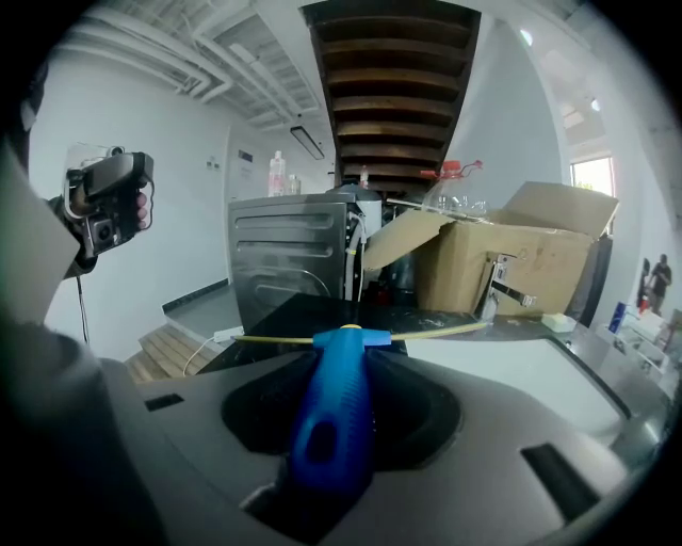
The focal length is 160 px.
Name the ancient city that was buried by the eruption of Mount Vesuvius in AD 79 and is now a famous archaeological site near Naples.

The city was Pompeii.

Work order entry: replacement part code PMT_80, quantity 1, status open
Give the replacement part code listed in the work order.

PMT_80

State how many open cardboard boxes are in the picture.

One

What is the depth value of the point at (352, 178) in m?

Around 2.04 metres.

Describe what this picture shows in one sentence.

A fisheye view of a white-walled room shows a blue-handled tool in the foreground, with an open cardboard box, a metal appliance and a dark staircase behind it.

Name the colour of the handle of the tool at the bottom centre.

Blue

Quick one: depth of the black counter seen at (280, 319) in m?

Around 0.31 metres.

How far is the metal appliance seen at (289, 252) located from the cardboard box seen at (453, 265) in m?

Around 0.51 metres.

